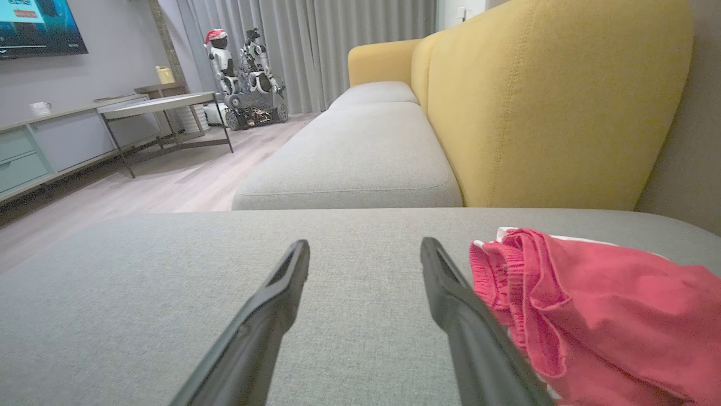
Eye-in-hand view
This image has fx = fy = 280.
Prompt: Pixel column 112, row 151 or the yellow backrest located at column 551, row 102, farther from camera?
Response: Pixel column 112, row 151.

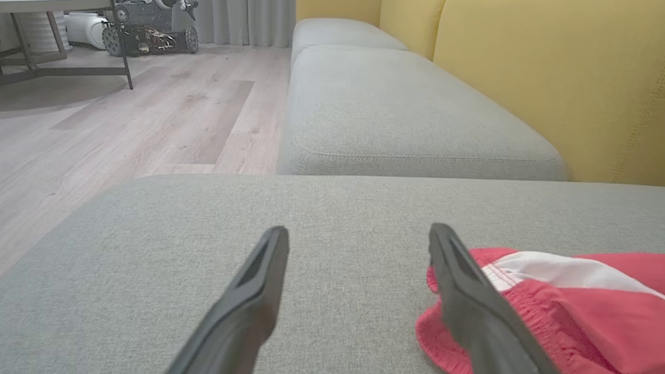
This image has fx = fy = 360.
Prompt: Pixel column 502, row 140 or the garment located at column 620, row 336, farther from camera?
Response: Pixel column 502, row 140.

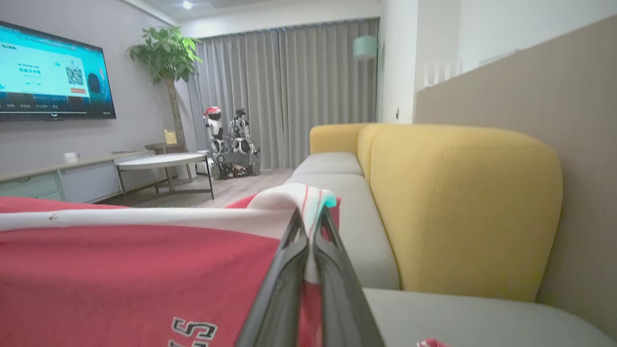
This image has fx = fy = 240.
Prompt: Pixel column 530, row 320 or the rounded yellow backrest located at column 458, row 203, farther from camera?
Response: The rounded yellow backrest located at column 458, row 203.

